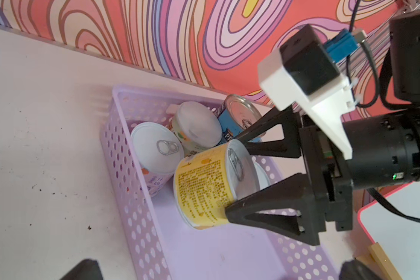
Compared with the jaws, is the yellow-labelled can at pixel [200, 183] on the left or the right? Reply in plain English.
Relative to the end effector, the yellow-labelled can at pixel [200, 183] falls on the left.
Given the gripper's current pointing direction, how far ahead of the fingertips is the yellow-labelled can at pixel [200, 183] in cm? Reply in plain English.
The approach-axis offset between the TCP and the yellow-labelled can at pixel [200, 183] is 13.3 centimetres.
